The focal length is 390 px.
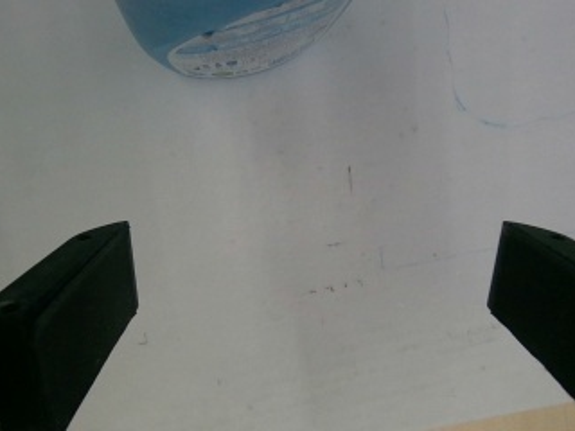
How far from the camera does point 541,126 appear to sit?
0.748ft

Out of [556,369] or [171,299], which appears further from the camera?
[171,299]

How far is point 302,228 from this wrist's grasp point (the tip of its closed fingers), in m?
0.12

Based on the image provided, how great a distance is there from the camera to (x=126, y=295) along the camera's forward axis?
0.09m

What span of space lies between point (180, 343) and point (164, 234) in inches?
2.74

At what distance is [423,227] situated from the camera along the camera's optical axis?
0.23m

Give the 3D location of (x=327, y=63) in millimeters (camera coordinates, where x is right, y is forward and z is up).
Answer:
(22, 210, 81)

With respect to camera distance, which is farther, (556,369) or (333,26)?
(333,26)

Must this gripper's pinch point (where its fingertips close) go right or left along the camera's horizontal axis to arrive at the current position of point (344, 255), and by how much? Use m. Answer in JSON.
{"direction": "right", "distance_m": 0.028}

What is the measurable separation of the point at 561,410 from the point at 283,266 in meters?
0.22

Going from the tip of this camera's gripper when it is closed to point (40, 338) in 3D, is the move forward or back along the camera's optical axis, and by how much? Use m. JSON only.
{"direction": "back", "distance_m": 0.054}

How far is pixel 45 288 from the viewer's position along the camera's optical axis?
65mm

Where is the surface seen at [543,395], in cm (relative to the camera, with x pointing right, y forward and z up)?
(17.3, 26.7, -12.2)

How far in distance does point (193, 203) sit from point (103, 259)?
0.465 ft

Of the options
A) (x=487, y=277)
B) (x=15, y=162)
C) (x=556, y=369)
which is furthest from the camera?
(x=487, y=277)

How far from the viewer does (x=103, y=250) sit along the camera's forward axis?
8.0 cm

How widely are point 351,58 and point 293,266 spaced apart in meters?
0.12

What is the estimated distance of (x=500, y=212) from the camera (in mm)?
237

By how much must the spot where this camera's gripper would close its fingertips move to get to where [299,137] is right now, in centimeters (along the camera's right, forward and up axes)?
(0.1, 10.4, 5.0)

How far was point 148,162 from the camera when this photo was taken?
8.38 inches

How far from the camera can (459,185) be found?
0.23 m

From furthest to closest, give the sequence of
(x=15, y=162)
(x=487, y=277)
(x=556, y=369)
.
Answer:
1. (x=487, y=277)
2. (x=15, y=162)
3. (x=556, y=369)

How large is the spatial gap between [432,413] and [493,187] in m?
0.15

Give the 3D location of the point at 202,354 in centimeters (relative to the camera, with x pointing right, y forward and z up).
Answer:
(-5.3, 23.9, -8.6)

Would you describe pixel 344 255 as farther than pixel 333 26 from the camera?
Yes

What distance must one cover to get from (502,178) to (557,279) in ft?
0.57

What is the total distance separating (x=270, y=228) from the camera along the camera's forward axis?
0.743 feet
